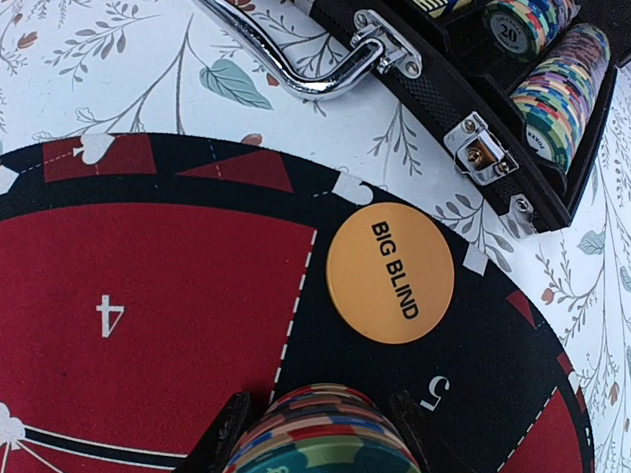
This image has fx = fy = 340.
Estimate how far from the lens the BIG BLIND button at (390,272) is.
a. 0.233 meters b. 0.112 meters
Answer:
b. 0.112 meters
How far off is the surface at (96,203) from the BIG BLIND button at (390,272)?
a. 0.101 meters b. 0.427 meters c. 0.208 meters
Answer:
a. 0.101 meters
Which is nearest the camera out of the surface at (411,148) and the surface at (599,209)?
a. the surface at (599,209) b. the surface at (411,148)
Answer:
b. the surface at (411,148)
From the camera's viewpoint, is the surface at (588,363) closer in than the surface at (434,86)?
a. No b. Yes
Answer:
a. No
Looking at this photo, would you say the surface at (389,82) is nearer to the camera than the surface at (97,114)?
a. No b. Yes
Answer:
a. No
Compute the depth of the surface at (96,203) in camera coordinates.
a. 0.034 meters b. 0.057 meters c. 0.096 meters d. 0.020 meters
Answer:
c. 0.096 meters
